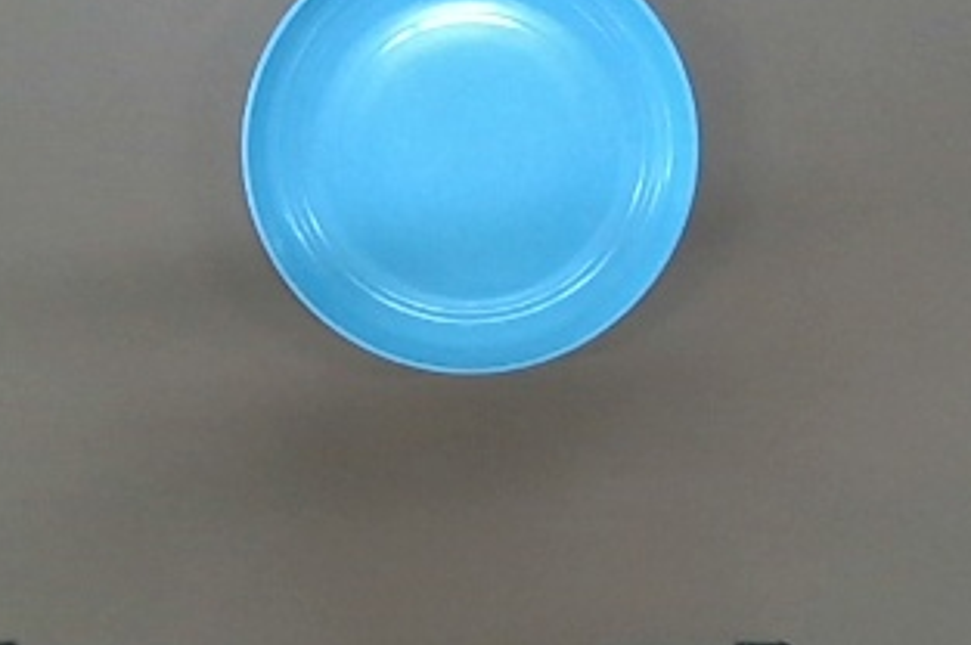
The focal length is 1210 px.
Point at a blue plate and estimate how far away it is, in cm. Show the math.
Pixel: (469, 106)
Edges: (243, 147), (696, 147)
Size in the image = 696 − 243 = 453 px
Real size ≈ 19.7 cm
Depth = focal length × real size ÷ size in the image = 1210 × 19.7 ÷ 453 = 52.6 cm
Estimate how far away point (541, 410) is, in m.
0.57
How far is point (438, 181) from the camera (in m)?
0.54
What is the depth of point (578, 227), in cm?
54.6
